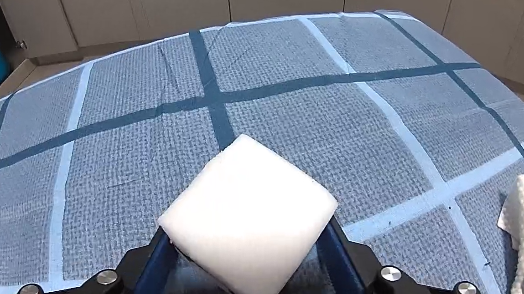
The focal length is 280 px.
what sideways direction should the blue checked cloth at 59,177 move in to be centred in the image horizontally? right
Someone wants to drag the blue checked cloth at 59,177 to the white foam block at 249,218. Do they drag it right or left in the picture? right
Is the white foam block at 249,218 wider than 0.02 m in width? Reply YES or NO. YES
does moving the blue checked cloth at 59,177 to the white foam block at 249,218 mean bringing it closer to the camera or farther from the camera? closer
